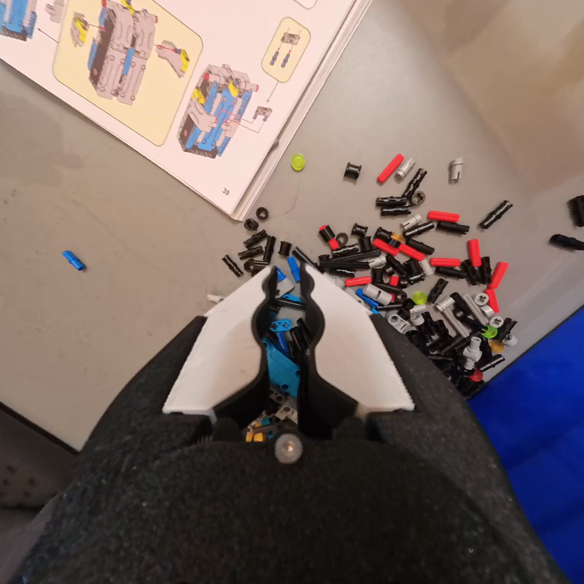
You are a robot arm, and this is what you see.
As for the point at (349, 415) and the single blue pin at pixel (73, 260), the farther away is the single blue pin at pixel (73, 260).
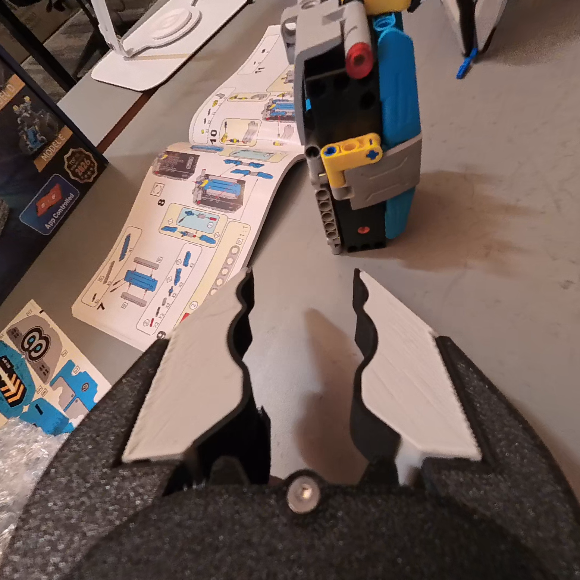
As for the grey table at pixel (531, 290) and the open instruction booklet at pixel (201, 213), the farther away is the open instruction booklet.
